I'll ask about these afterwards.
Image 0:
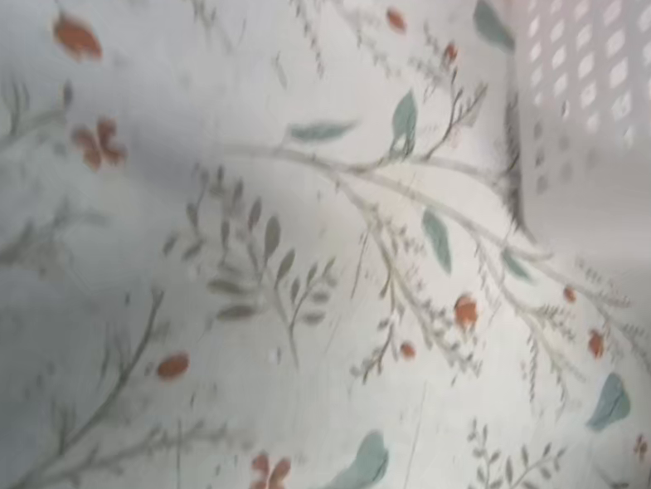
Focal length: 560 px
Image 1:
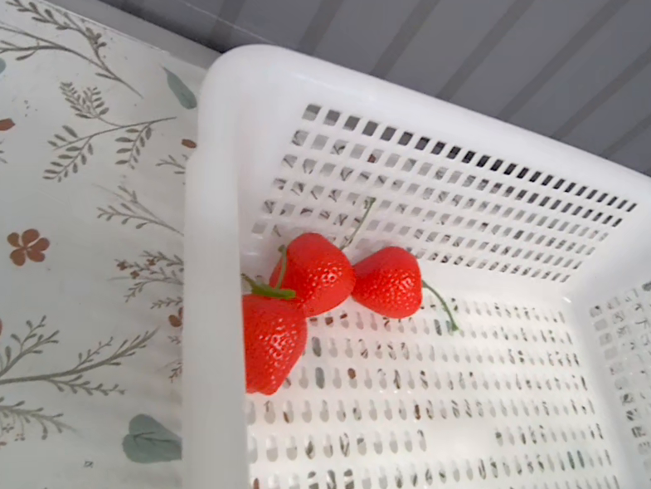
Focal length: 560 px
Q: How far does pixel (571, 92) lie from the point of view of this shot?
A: Roughly 42.5 cm
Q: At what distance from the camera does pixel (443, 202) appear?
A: Roughly 31.3 cm
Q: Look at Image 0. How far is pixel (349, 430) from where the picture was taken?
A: Roughly 16.7 cm
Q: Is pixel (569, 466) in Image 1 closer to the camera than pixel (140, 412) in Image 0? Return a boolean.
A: False
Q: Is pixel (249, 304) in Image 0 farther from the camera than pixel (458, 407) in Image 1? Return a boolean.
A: False
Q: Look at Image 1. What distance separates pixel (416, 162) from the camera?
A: Roughly 28.5 cm
